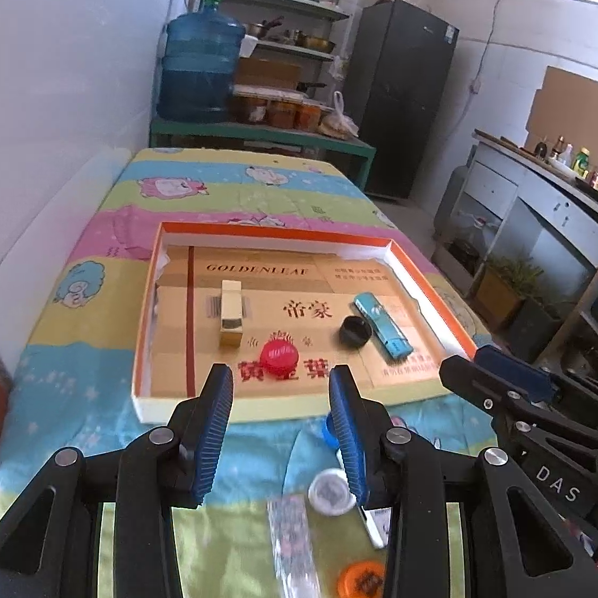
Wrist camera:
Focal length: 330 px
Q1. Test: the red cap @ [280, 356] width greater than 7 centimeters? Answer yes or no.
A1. No.

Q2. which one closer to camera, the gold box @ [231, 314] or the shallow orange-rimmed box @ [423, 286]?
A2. The gold box.

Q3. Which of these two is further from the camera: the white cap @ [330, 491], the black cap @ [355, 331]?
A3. The black cap.

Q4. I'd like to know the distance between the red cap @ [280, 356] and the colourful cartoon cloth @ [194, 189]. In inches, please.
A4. Approximately 14.6 inches.

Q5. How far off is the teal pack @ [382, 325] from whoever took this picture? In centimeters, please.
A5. Approximately 30.7 centimeters.

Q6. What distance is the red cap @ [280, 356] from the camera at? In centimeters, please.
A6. Approximately 25.2 centimeters.

